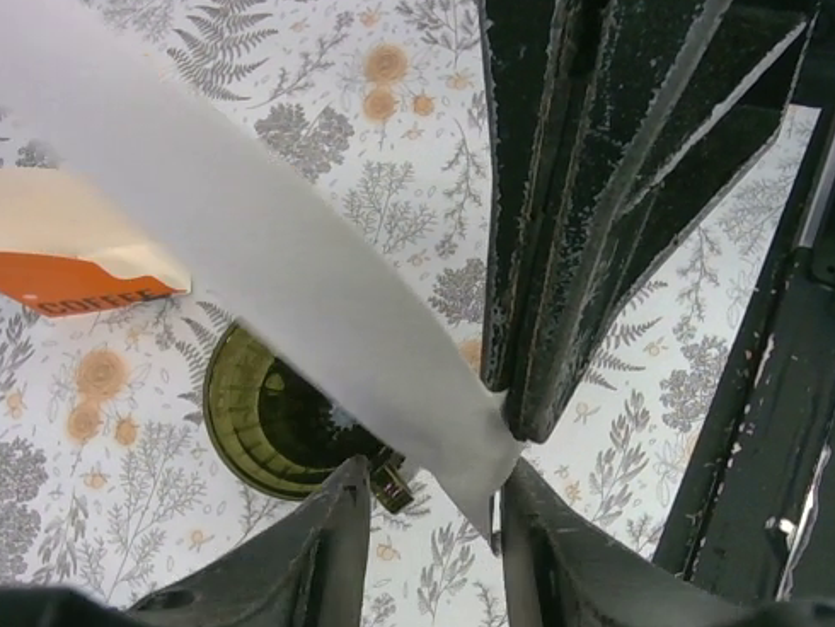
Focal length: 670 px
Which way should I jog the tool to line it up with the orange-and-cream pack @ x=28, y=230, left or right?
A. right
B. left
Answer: B. left
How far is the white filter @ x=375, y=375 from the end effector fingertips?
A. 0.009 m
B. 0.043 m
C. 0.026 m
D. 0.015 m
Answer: B. 0.043 m
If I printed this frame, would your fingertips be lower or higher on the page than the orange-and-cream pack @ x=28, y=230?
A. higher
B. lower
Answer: B. lower
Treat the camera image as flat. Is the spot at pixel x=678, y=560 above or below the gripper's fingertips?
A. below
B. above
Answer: A. below
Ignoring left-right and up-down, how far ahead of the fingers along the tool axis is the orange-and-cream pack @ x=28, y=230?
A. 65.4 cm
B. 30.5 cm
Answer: B. 30.5 cm
